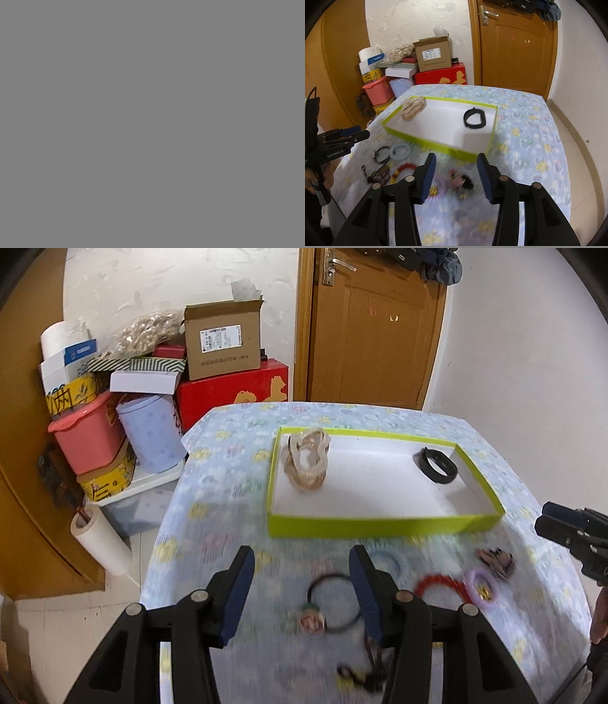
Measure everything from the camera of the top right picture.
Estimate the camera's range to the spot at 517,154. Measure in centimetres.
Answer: 20.7 cm.
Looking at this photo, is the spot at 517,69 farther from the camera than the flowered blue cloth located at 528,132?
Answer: Yes.
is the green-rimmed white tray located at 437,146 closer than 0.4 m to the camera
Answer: Yes.
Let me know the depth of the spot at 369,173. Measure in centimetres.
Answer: 20.0 cm.
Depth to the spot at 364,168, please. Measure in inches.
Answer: 8.2 in.
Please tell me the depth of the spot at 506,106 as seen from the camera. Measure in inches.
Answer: 12.9 in.
